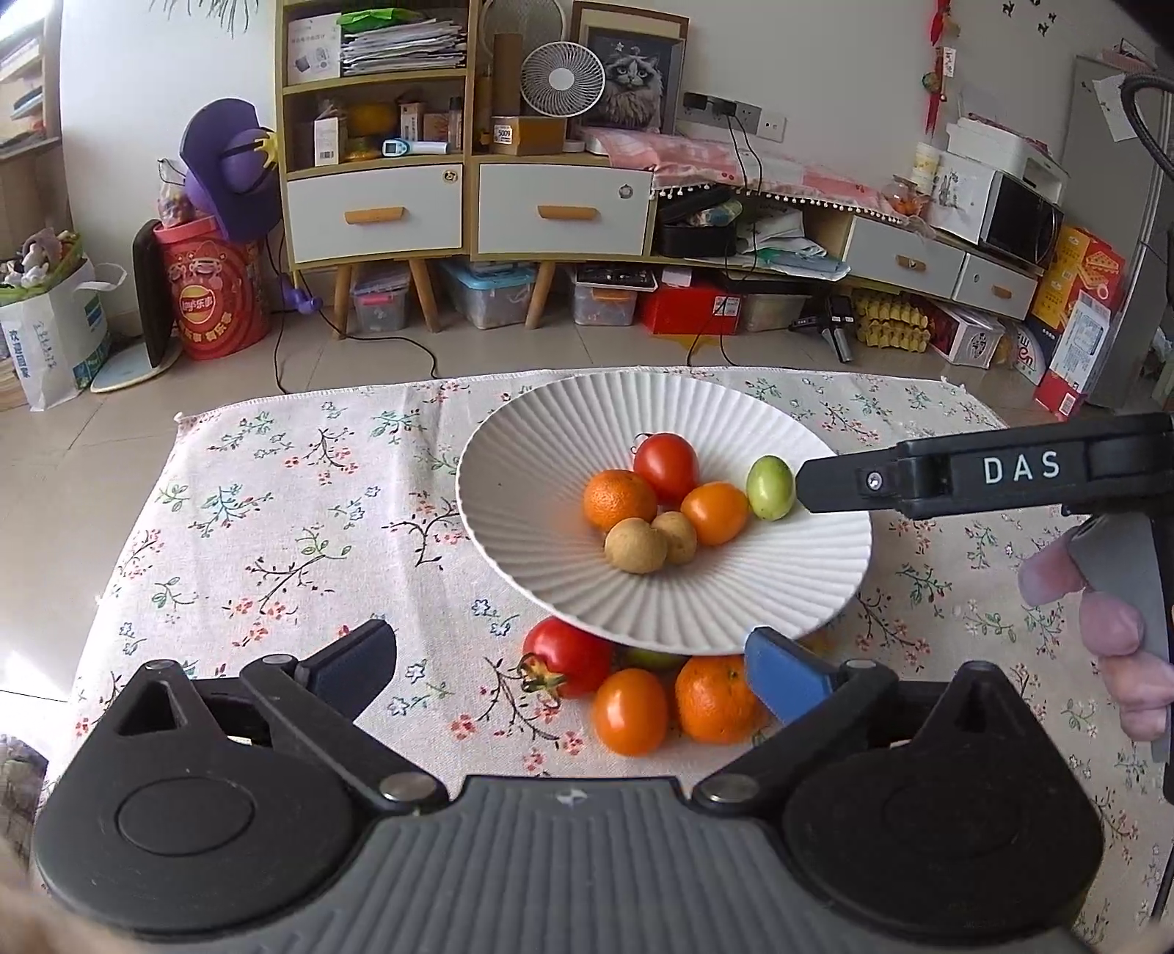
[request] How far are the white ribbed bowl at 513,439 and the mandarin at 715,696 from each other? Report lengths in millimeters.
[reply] About 172 millimetres, straight-line.
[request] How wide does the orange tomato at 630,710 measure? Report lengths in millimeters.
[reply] Maybe 30 millimetres.
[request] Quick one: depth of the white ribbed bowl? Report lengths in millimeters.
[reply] Its depth is about 296 millimetres.
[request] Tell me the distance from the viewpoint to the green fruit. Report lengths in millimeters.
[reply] The green fruit sits about 267 millimetres away.
